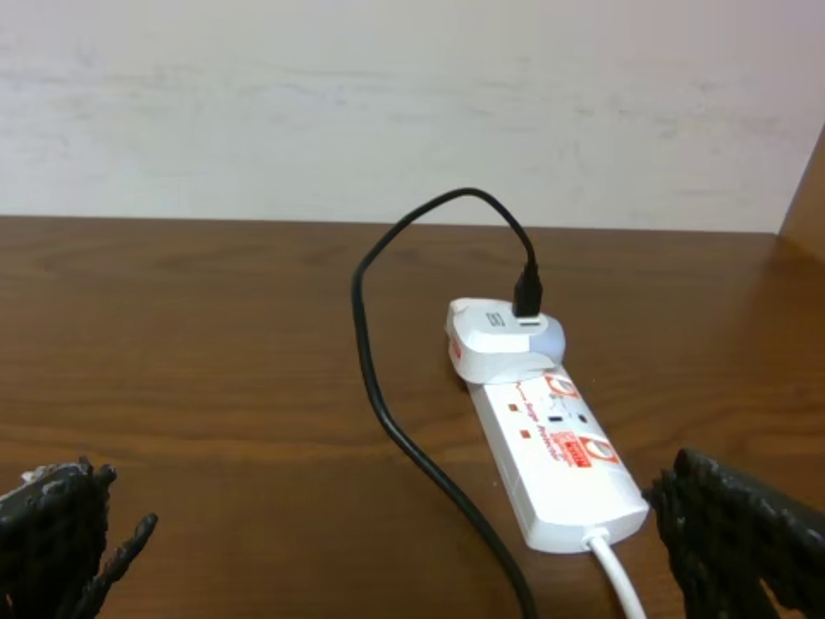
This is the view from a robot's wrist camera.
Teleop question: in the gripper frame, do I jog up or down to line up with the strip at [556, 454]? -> down
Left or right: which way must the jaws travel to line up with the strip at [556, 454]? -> right
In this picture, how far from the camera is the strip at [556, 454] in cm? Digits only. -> 30.0
